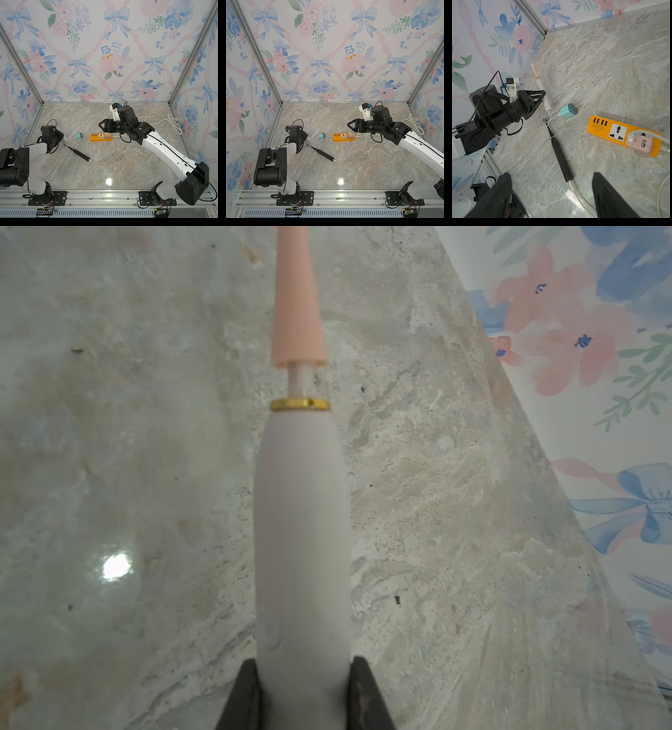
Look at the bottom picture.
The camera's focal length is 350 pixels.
Identify whichever of point <209, 710> and point <548, 399> lies farther from the camera. point <548, 399>
Point <211, 563> — depth, in m? Round it. 0.13 meters
Which is farther out, point <15, 350> or point <285, 516>? point <15, 350>
Distance, point <548, 399> to point <516, 694>, in m? Round it. 0.29 meters
